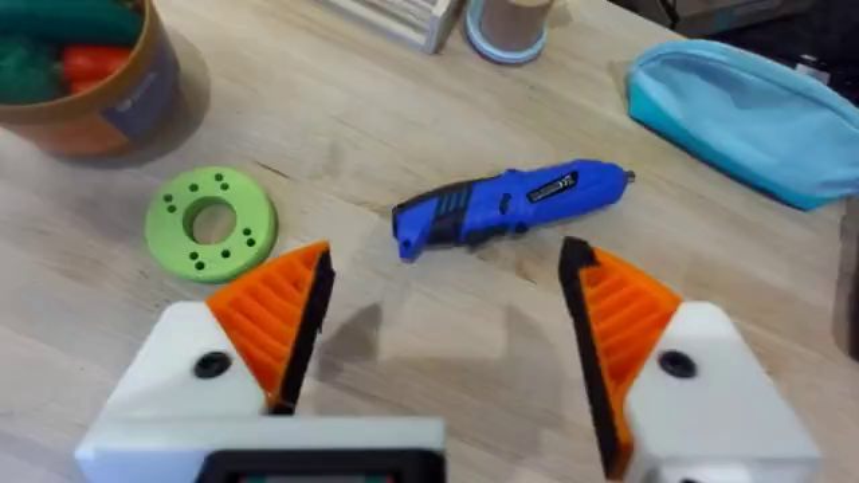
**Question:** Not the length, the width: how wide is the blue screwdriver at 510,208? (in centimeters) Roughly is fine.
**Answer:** It's about 5 centimeters across.

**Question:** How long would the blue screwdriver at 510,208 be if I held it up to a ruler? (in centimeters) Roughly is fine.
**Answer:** It measures roughly 21 centimeters.

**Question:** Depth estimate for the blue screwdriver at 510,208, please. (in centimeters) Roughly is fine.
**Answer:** Roughly 38 centimeters.

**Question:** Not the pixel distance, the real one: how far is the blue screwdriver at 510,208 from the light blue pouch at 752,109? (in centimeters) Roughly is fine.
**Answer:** roughly 24 centimeters

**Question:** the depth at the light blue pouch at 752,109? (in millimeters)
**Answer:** I'd say 423 millimeters.

